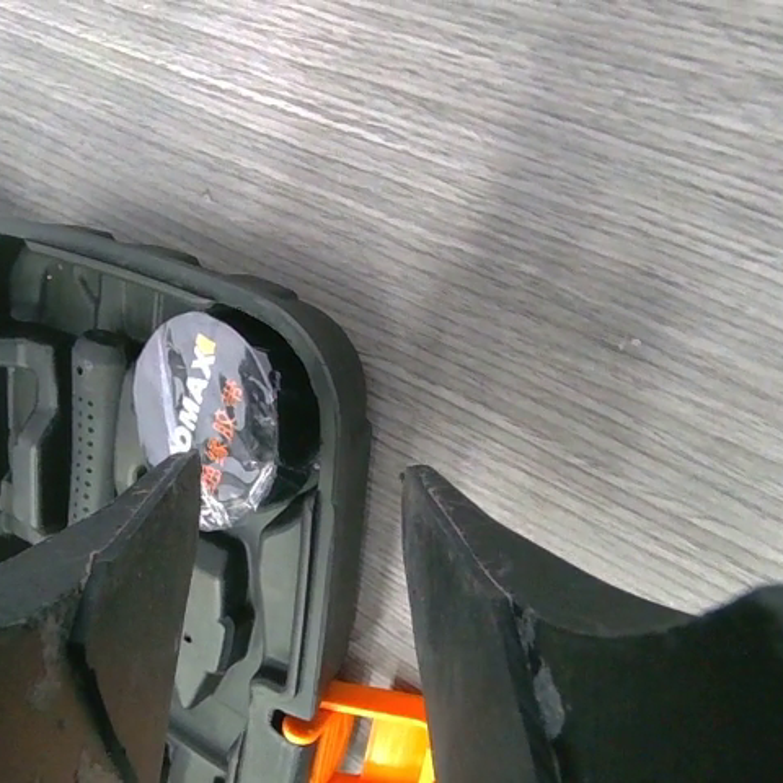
<question>depth from camera for the orange latch near (397, 746)
Roughly is fine. Spell it out.</question>
<answer>One hundred ninety-six millimetres.</answer>
<question>Should the hand be moved left or right to match up with the orange latch near (397, 746)?</question>
<answer>Right.</answer>
